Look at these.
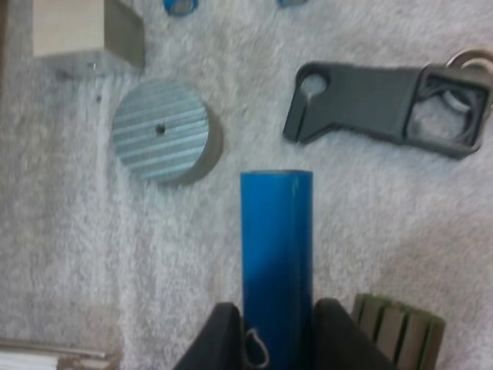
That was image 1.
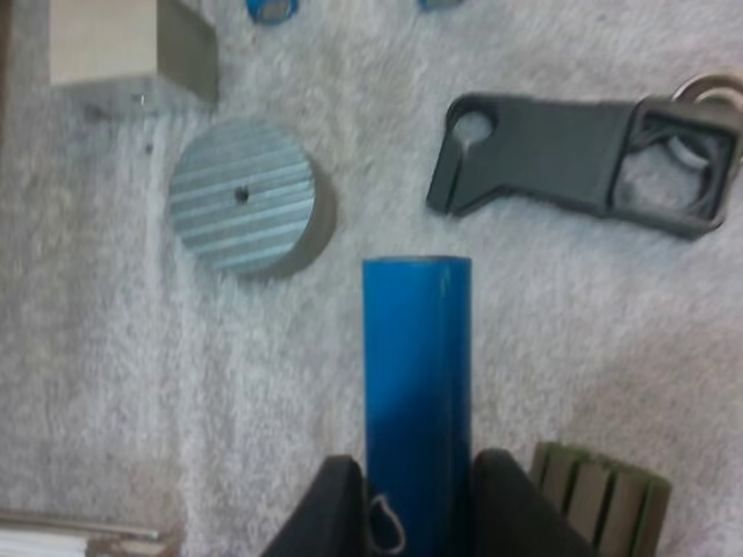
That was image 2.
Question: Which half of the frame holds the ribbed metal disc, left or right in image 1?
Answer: left

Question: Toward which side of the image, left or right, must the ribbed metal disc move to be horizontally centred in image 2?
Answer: right

